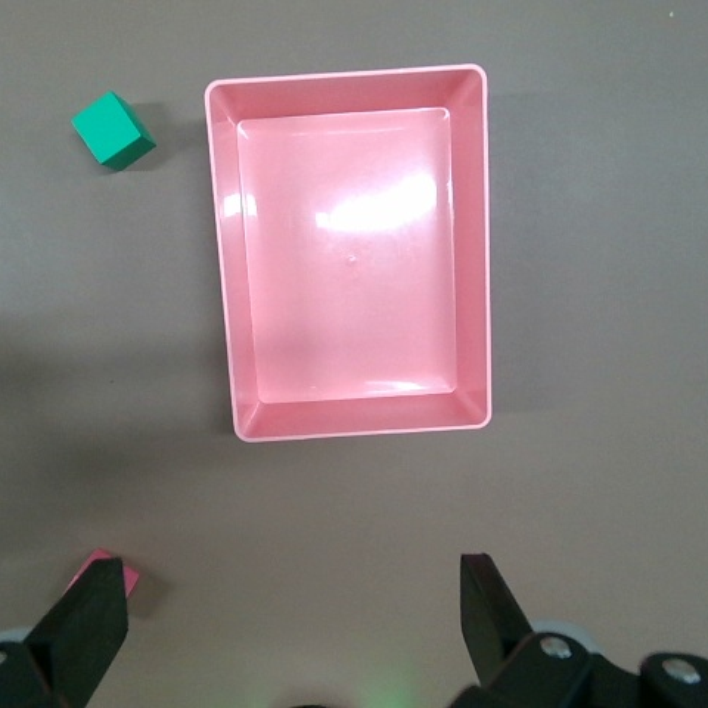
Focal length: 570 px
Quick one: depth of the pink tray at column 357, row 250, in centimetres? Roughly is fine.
I'd estimate 60cm.
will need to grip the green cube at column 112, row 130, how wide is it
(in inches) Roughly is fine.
I'd put it at 2in.
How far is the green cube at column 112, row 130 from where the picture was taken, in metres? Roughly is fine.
Close to 0.54m.
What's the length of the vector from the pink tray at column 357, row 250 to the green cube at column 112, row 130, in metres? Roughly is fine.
Around 0.26m.
